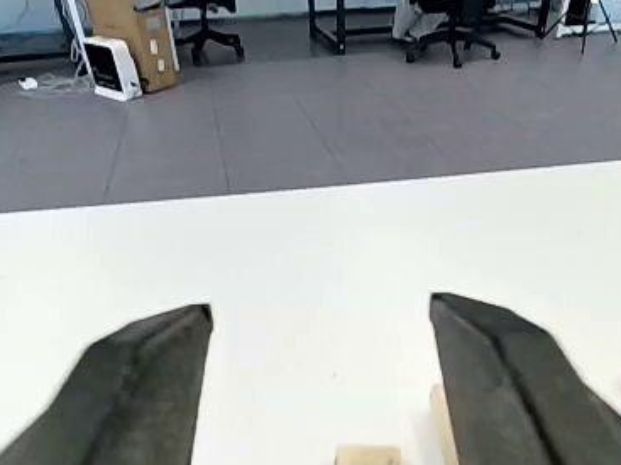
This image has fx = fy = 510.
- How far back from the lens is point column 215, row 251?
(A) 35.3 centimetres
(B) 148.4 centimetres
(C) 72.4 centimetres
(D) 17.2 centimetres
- (A)
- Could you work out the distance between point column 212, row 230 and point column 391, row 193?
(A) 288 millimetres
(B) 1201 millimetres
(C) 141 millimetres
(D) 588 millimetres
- (C)
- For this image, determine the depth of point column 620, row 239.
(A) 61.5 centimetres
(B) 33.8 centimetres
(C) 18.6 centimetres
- (B)
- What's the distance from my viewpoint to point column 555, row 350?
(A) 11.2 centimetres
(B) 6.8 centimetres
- (B)
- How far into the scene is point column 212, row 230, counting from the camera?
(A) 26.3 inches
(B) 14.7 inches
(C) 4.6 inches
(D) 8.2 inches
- (B)
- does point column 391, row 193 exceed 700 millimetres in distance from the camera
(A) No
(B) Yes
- (A)
